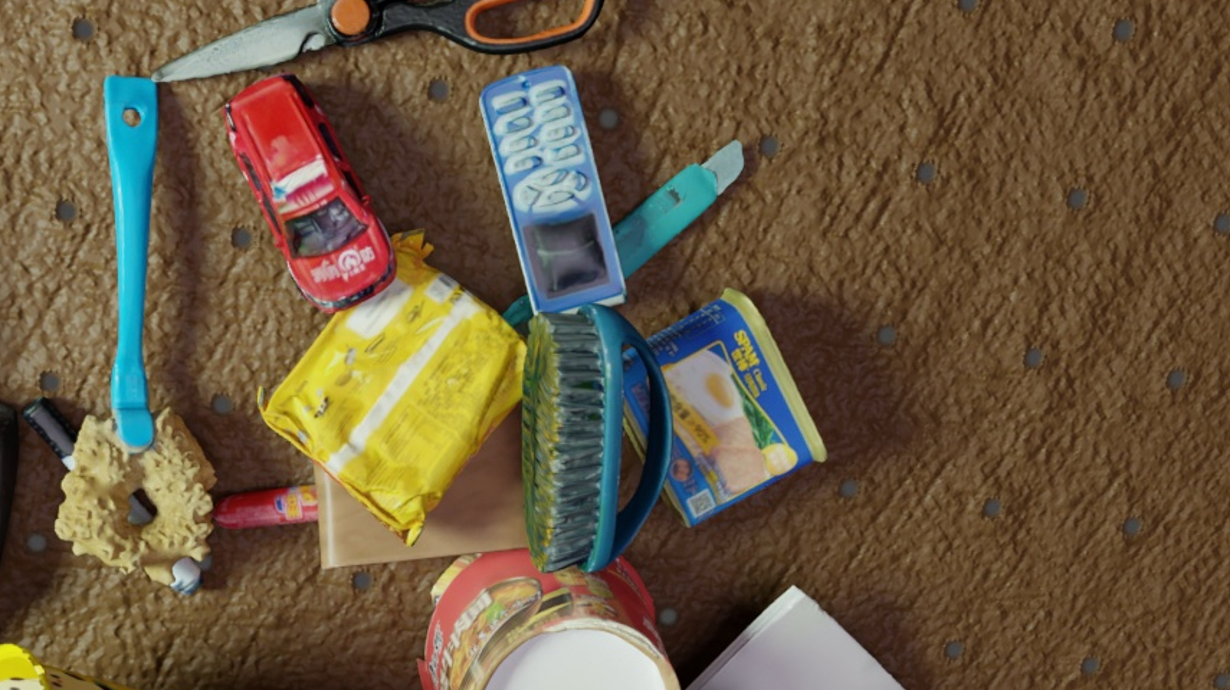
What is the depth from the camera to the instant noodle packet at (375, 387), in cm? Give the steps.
Edges: (478, 298), (331, 479)
Physical size across the line of sight ≈ 11.8 cm
Size in the image = √((478 − 331)² + (479 − 298)²) = 233 px
Focal length ≈ 1320 px
Depth = focal length × physical size ÷ size in the image = 1320 × 11.8 ÷ 233 = 66.8 cm
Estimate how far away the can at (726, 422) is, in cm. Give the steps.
Edges: (669, 326), (753, 494)
Physical size across the line of sight ≈ 10.0 cm
Size in the image = √((753 − 669)² + (494 − 326)²) = 188 px
Depth = focal length × physical size ÷ size in the image = 1320 × 10.0 ÷ 188 = 70.2 cm
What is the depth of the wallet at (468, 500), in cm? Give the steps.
Edges: (318, 506), (522, 479)
Physical size across the line of sight ≈ 10.8 cm
Size in the image = √((522 − 318)² + (506 − 479)²) = 206 px
Depth = focal length × physical size ÷ size in the image = 1320 × 10.8 ÷ 206 = 69.2 cm
